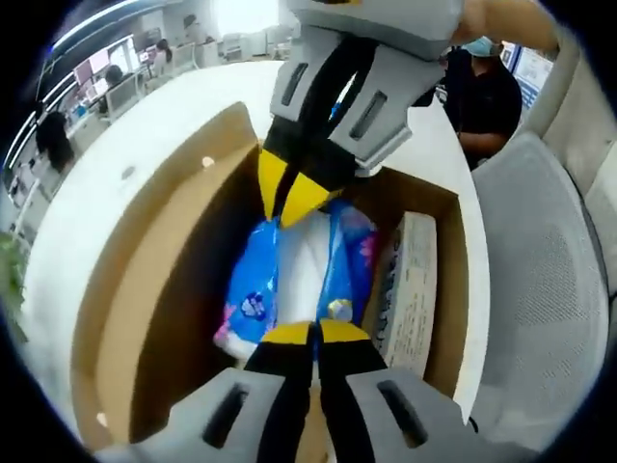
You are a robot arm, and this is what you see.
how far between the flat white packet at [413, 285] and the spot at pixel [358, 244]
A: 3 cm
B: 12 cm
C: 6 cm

C

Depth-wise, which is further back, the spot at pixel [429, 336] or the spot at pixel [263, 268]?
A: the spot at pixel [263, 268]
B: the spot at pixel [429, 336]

A

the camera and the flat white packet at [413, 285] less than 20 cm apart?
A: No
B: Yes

B

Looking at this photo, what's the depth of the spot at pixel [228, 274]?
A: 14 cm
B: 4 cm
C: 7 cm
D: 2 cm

A

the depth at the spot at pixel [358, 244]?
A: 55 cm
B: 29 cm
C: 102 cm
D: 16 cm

D

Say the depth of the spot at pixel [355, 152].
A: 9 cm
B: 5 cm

A

